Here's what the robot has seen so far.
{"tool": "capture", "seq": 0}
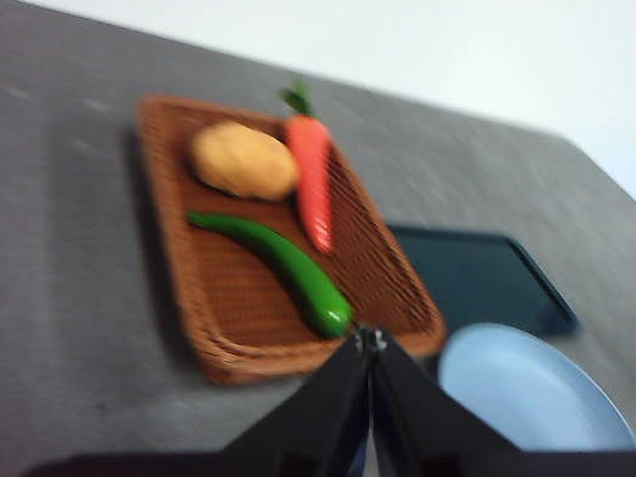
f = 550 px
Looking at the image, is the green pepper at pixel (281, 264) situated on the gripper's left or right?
left
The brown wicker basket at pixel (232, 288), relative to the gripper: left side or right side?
left
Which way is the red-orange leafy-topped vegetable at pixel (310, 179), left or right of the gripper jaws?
left
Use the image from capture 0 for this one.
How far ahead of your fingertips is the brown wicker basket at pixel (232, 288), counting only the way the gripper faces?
267 millimeters
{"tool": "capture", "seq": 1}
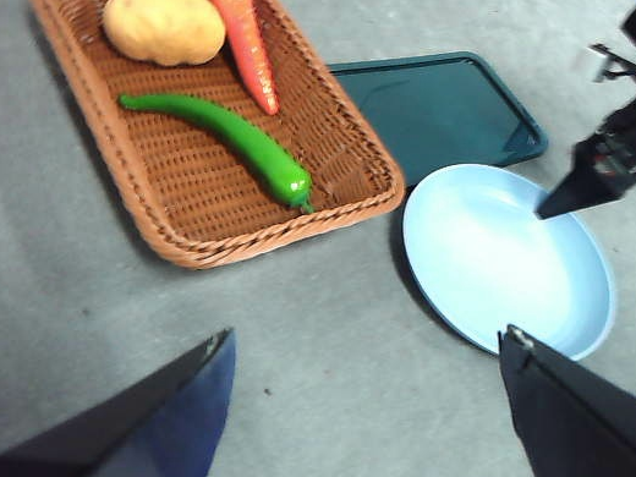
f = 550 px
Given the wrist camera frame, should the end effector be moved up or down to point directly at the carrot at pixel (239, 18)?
up
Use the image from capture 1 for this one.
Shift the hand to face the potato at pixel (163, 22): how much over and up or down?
left: 160 millimeters; up: 73 millimeters
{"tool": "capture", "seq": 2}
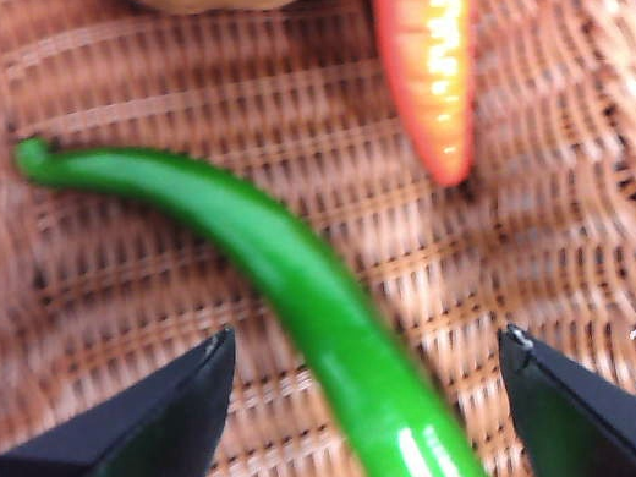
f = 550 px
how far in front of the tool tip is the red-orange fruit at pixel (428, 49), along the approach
51 millimeters
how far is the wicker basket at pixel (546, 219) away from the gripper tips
70 millimeters
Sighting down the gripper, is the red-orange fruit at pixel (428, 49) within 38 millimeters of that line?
no
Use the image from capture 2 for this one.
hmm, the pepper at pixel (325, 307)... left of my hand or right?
left
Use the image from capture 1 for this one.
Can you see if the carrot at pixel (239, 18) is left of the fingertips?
yes
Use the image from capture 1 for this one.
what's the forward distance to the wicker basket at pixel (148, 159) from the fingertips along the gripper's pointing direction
288 millimeters
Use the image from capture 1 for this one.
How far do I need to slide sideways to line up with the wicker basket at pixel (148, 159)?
left: 163 millimeters
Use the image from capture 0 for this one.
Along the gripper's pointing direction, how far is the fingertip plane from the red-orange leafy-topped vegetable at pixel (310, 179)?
386 millimeters
